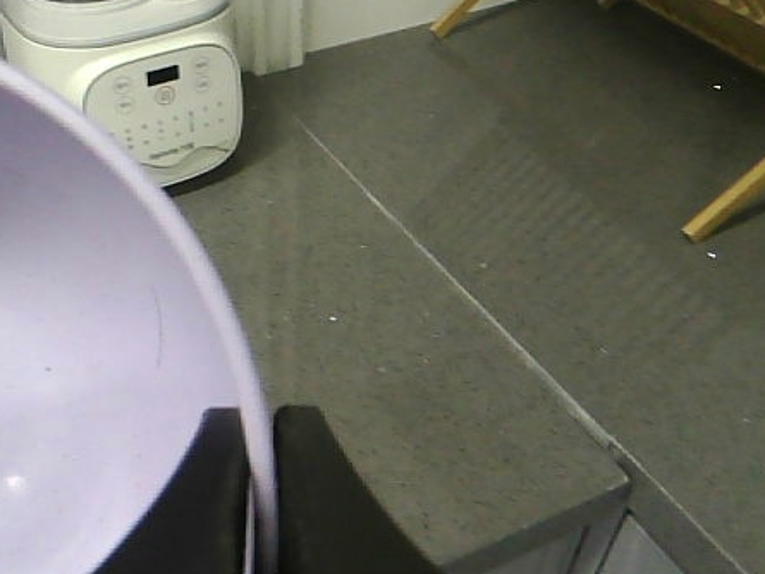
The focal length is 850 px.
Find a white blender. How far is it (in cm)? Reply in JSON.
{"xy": [114, 4], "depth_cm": 74.8}
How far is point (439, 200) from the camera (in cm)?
81.0
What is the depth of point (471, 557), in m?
0.530
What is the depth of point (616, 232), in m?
0.758
